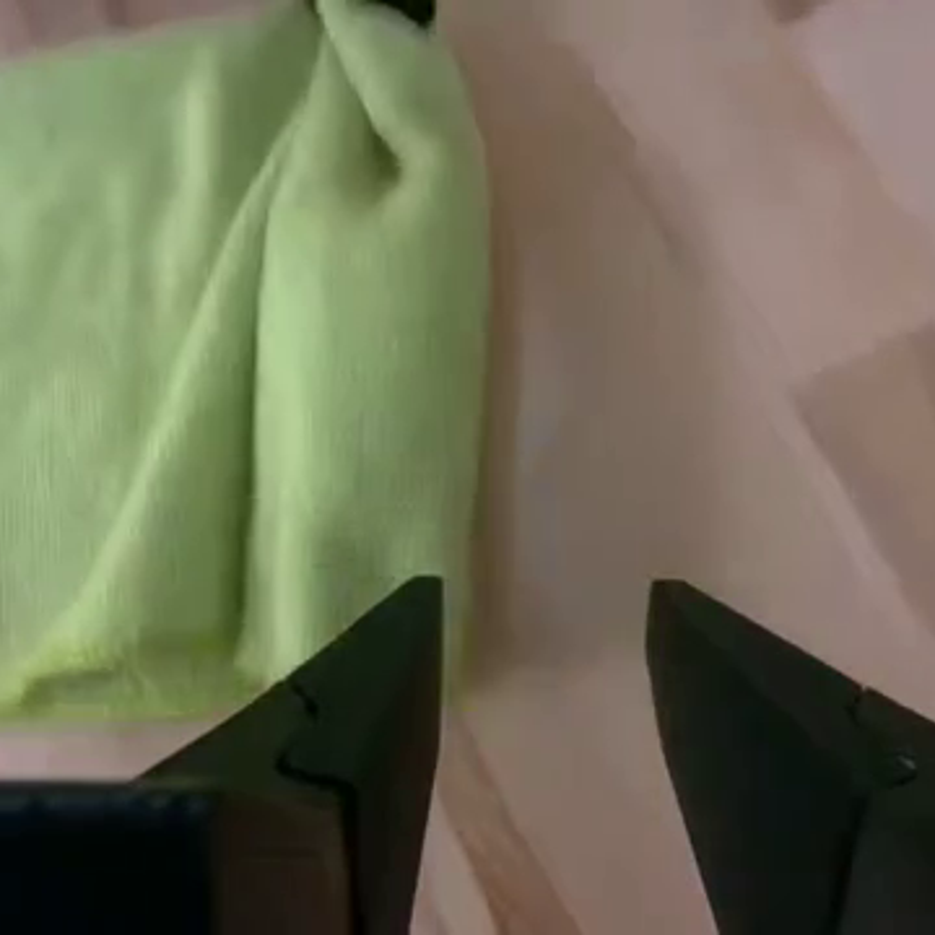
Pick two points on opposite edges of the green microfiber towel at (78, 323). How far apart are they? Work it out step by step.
Actual span ≈ 15.6 cm
Opposite edges: (65, 52), (97, 718)
Span in pixels = √((97 − 65)² + (718 − 52)²) = 667 px
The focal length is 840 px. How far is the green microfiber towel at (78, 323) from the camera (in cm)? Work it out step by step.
Depth = focal length × actual span / span in pixels = 840 × 15.6 / 667 = 19.6 cm
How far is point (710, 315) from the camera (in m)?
0.175
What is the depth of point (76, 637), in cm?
17.4
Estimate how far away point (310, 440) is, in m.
0.159
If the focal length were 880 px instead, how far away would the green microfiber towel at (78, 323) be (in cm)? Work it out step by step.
Depth = focal length × actual span / span in pixels = 880 × 15.6 / 667 = 20.6 cm
